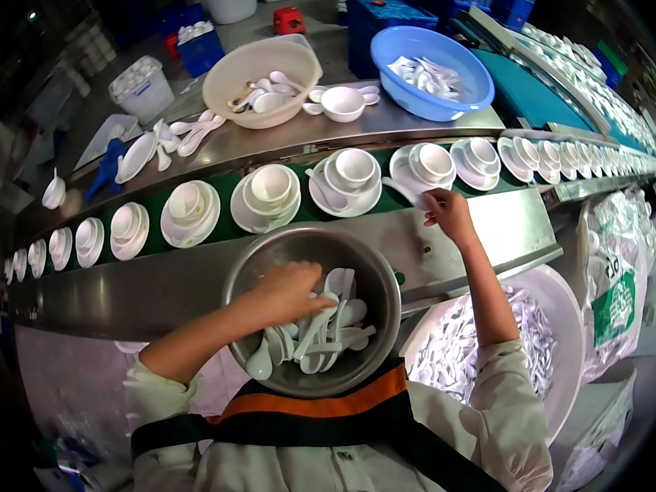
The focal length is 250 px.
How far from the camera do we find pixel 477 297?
34.4 cm

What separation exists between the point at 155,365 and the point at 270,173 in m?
0.410

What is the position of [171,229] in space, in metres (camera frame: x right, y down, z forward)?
(-0.349, -0.032, 0.489)

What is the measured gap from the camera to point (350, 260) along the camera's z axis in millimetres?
410

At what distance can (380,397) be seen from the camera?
244mm

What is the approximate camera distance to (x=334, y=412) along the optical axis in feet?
0.786

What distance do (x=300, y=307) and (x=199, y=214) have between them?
0.334 metres

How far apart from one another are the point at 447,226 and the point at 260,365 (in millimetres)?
347

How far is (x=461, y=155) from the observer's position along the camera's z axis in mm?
530

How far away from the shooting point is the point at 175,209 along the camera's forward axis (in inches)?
18.18

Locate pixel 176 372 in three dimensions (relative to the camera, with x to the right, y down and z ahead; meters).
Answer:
(-0.184, 0.160, 0.242)

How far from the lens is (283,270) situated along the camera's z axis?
318mm

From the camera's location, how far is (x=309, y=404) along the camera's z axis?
10.13 inches

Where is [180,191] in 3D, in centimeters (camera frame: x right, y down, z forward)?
(-31.7, -11.5, 46.9)

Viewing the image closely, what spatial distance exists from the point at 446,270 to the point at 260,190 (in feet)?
1.321

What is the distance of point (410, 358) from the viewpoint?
1.804 feet

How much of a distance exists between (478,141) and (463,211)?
27.7 centimetres

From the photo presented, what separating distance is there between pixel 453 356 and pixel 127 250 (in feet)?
3.455
